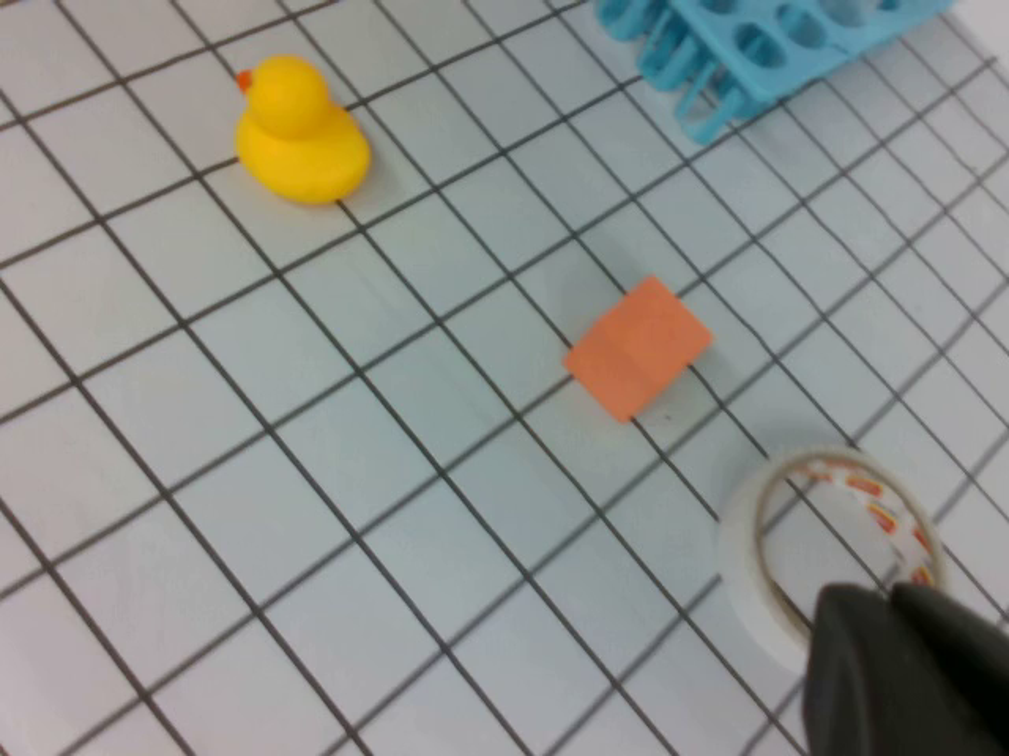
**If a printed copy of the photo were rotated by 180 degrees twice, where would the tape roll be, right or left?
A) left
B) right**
B)

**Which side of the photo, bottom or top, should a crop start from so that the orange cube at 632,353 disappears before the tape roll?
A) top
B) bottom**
A)

